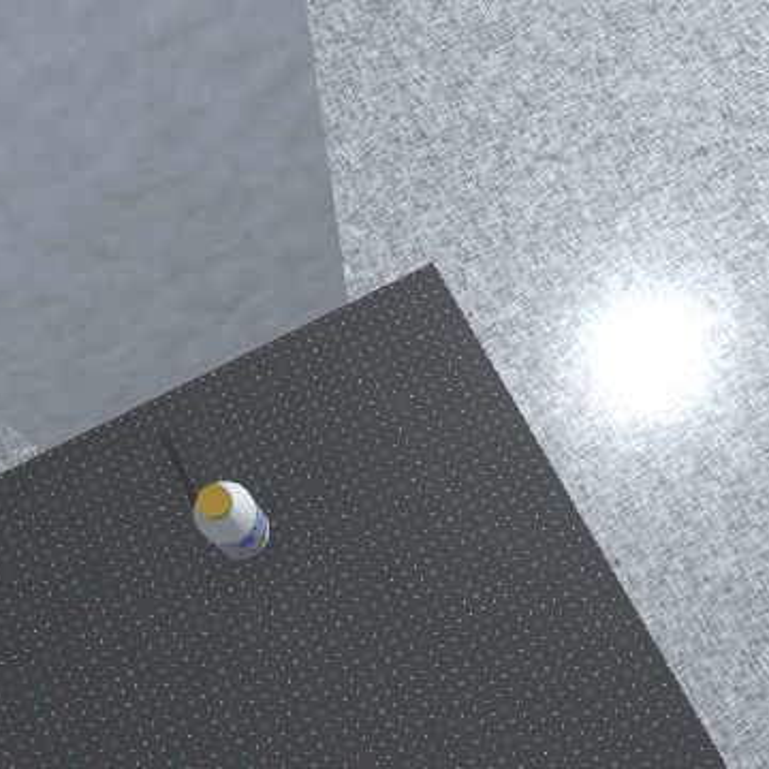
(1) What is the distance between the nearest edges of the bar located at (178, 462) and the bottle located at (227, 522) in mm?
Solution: 15 millimetres.
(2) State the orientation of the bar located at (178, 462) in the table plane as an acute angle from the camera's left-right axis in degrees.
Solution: 63 degrees.
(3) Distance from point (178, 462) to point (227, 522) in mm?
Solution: 182 millimetres.
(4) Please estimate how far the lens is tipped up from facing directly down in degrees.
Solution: 17 degrees.
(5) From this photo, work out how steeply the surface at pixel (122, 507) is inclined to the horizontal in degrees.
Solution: 0 degrees.
